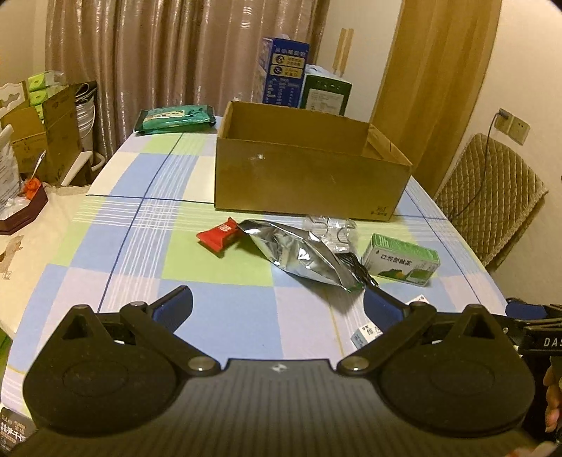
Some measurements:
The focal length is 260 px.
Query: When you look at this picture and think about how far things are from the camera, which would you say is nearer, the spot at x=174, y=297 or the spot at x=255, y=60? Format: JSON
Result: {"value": "spot at x=174, y=297"}
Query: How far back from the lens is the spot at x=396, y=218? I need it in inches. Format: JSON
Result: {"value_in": 20.1}
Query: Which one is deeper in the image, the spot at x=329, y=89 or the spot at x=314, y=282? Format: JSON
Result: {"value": "spot at x=329, y=89"}
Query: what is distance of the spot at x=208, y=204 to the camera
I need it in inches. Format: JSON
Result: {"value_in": 17.2}
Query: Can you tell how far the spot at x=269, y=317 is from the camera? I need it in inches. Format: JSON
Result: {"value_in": 11.8}
